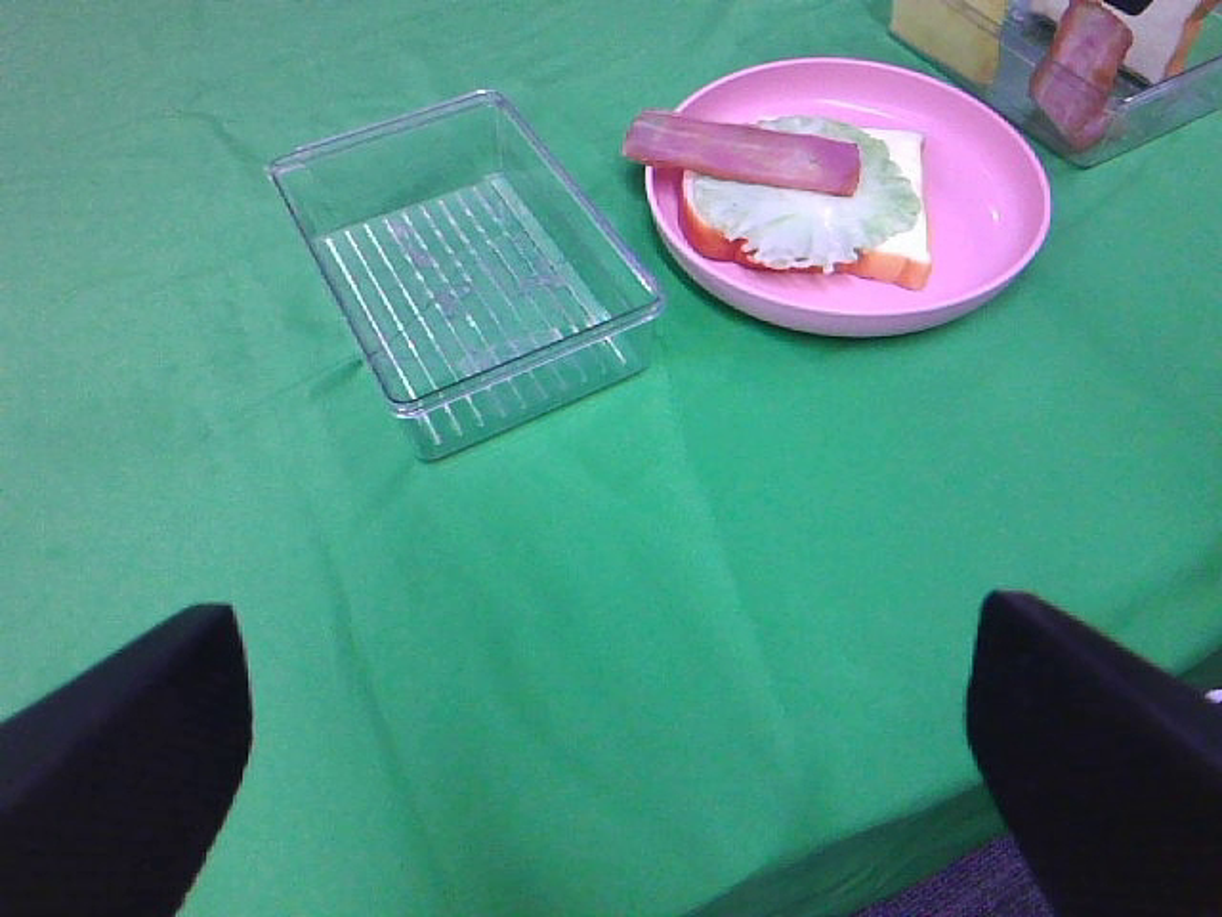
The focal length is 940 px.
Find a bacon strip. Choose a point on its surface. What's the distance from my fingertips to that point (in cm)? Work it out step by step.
Where the fingertips would meet: pixel (606, 664), depth ≈ 12.1 cm
Bacon strip: pixel (663, 138), depth ≈ 51.4 cm
Ahead = object depth − fingertip depth = 51.4 − 12.1 = 39.3 cm
Right of the fingertips ≈ 3.1 cm
Down from the fingertips ≈ -18.3 cm
Straight-line distance = √(ahead² + right² + down²) = √(39.3² + 3.1² + (-18.3)²) = 43.5 cm
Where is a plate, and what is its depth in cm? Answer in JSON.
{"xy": [986, 182], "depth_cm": 52.6}
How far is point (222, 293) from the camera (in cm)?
49.9
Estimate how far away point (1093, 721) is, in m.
0.095
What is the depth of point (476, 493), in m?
0.420
